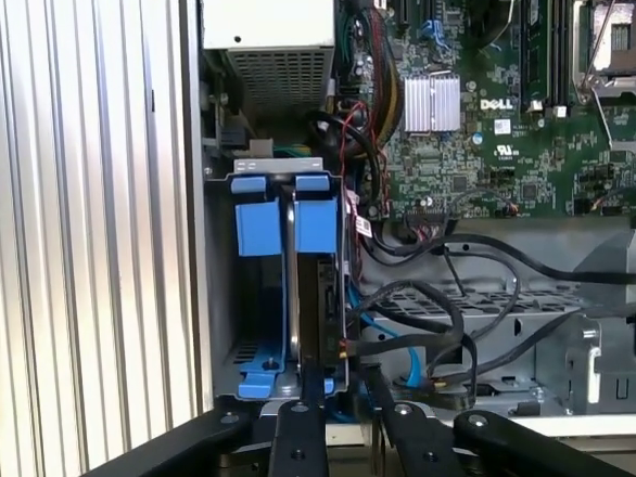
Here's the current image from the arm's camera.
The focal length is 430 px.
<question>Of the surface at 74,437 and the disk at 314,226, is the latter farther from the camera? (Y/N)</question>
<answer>N</answer>
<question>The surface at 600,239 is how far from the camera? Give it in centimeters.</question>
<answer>~37.1 cm</answer>
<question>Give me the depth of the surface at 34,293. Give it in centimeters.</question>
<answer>~35.6 cm</answer>
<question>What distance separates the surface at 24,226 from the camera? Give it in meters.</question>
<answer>~0.355 m</answer>
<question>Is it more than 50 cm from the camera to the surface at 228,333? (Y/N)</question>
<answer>N</answer>
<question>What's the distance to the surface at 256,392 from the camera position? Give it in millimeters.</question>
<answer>~207 mm</answer>
